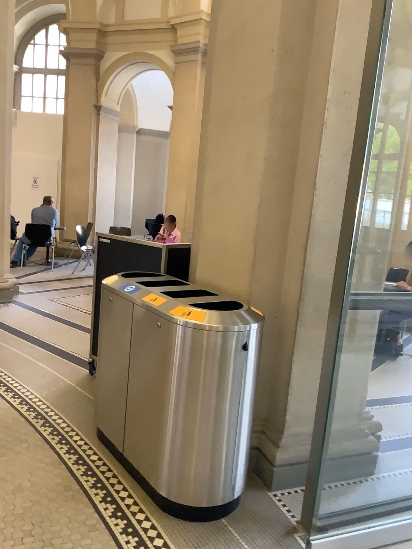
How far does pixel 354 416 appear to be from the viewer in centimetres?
274

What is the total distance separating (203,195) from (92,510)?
1830 millimetres

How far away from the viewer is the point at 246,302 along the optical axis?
2568mm

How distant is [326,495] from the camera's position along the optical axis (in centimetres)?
246

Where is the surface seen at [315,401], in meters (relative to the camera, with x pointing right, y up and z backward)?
(0.57, -0.68, -2.42)

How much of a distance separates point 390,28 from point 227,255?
143cm

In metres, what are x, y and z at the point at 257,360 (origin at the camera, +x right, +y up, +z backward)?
(0.30, -0.51, -2.66)

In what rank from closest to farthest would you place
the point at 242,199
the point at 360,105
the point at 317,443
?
1. the point at 360,105
2. the point at 317,443
3. the point at 242,199

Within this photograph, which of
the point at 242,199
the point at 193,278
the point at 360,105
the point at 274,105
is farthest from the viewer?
the point at 193,278

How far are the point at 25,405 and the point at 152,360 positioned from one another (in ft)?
4.77

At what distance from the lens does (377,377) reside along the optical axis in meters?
4.28

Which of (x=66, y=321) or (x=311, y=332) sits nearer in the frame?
(x=311, y=332)

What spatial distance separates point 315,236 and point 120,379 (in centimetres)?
134

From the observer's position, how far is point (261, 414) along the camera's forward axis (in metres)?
2.74

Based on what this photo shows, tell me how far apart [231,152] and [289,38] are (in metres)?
0.65

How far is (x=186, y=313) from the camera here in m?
2.13

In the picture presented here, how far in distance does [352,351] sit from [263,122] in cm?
140

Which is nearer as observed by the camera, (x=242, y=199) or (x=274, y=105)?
(x=274, y=105)

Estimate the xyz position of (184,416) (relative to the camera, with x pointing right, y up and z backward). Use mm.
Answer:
(-103, -659, -2100)

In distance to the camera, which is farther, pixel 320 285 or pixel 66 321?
pixel 66 321

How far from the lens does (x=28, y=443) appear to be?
107 inches

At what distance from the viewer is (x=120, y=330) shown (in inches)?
98.4

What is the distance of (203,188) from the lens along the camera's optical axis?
284cm
